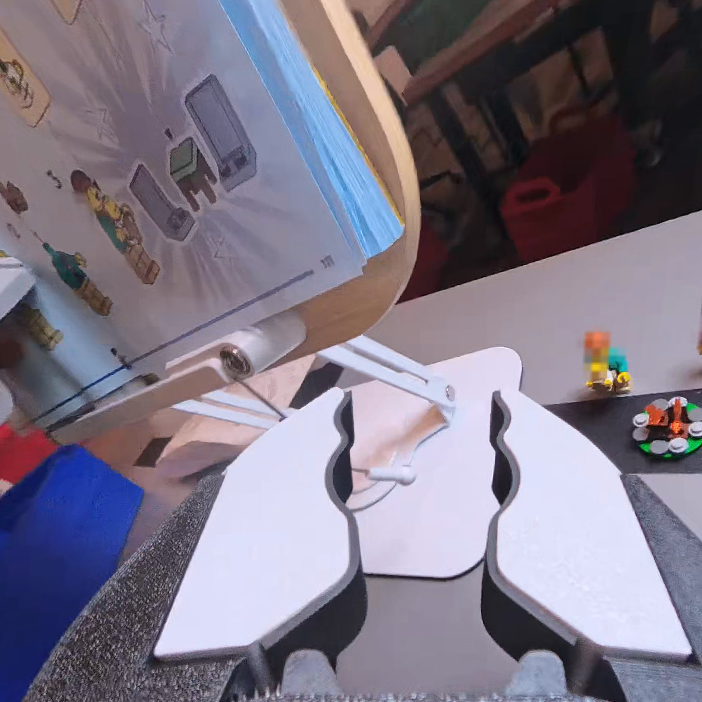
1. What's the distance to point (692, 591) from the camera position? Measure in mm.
56 millimeters
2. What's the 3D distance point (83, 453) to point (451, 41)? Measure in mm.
1472 millimeters
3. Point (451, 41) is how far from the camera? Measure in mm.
1444 millimeters
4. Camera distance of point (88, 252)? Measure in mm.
182 millimeters
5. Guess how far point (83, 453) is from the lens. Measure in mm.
556 millimeters
